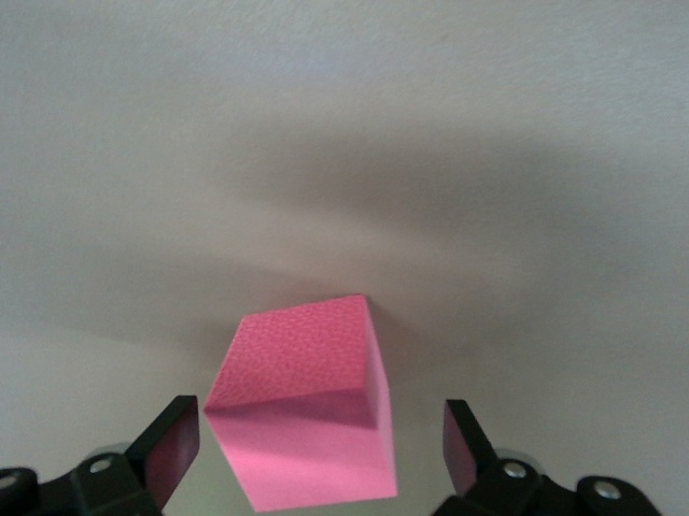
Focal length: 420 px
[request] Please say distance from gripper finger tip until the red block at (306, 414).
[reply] 3.0 cm
